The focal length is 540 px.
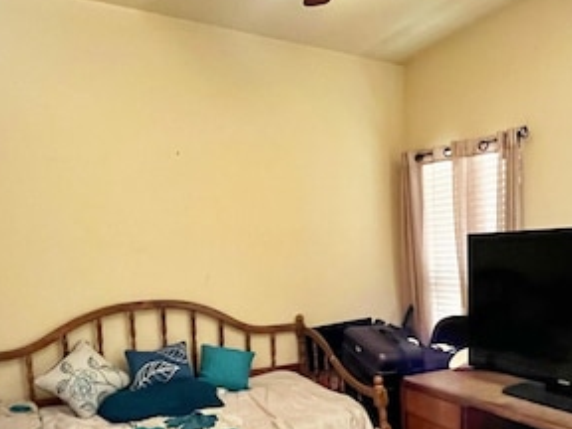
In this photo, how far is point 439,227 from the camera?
336 centimetres

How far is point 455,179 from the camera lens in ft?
10.5

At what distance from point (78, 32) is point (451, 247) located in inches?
91.6

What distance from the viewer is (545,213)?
8.77ft

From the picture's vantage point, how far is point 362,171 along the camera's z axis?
3690 mm

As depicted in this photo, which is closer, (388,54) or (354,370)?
(354,370)

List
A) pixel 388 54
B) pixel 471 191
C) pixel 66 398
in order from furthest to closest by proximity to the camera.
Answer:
pixel 388 54
pixel 471 191
pixel 66 398

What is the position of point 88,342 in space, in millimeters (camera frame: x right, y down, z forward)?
(-1021, 690, 2819)

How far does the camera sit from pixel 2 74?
2.85 m

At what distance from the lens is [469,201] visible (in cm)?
311

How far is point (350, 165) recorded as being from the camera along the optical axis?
3651mm

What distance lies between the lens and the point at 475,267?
2355 mm

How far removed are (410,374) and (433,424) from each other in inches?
14.2

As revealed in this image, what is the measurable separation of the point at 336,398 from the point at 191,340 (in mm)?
965

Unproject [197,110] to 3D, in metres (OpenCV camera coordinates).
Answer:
(-0.47, -0.54, 3.23)

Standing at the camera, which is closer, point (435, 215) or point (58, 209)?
point (58, 209)

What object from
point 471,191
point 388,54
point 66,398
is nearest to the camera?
point 66,398

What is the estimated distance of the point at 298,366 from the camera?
3.29 meters

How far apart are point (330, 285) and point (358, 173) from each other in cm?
77

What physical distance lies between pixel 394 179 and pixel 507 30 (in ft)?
3.80

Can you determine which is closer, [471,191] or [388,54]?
[471,191]

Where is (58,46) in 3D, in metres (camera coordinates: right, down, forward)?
(-1.10, -0.78, 2.96)

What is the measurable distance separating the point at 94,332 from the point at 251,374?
2.97 ft
